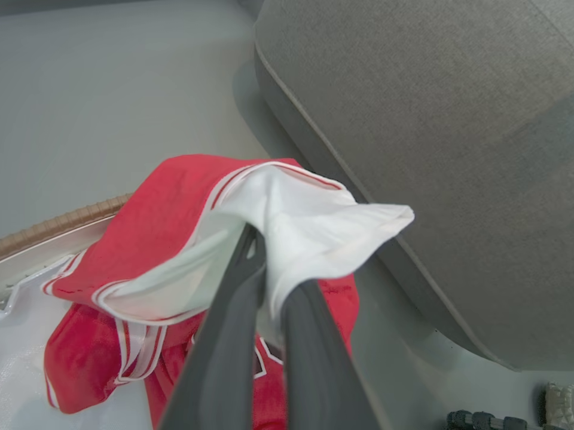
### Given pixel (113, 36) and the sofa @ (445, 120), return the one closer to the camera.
Of pixel (113, 36) and the sofa @ (445, 120), the one in front from the camera's view is the sofa @ (445, 120).

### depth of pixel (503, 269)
Relative to the camera, pixel (503, 269) sits at a depth of 28.7 centimetres.

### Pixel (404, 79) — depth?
The range from the camera to pixel (404, 79) is 27.0 centimetres.

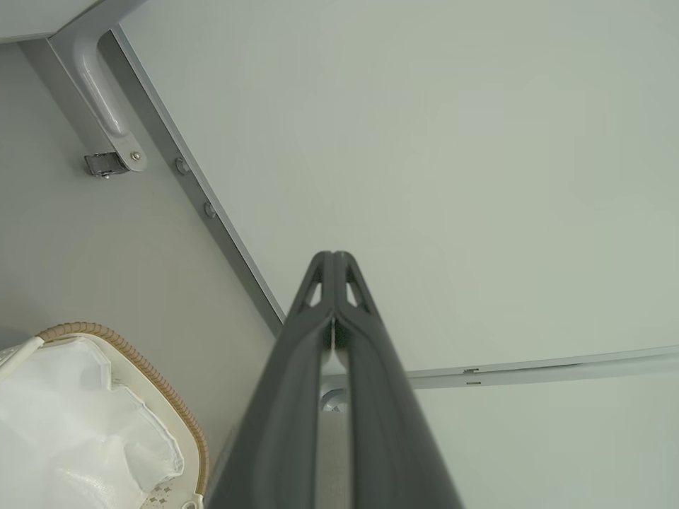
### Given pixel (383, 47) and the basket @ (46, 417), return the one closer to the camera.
Of pixel (383, 47) and the basket @ (46, 417), the one in front from the camera's view is the basket @ (46, 417).

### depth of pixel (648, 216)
Relative to the camera, pixel (648, 216) sits at a depth of 56.3 centimetres.

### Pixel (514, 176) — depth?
The range from the camera to pixel (514, 176) is 56.5 centimetres.

